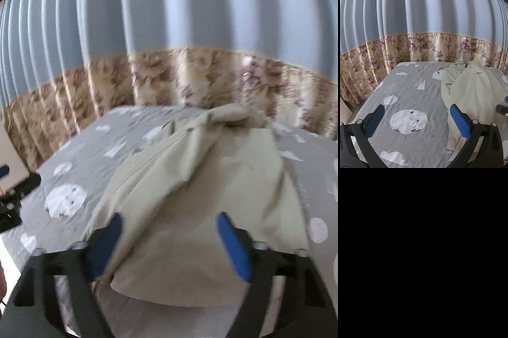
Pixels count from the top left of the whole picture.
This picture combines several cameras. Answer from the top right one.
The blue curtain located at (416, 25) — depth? 497mm.
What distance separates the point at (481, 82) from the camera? 203mm.
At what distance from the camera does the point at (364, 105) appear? 264mm.
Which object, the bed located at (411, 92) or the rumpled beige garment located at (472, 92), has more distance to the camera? The bed.
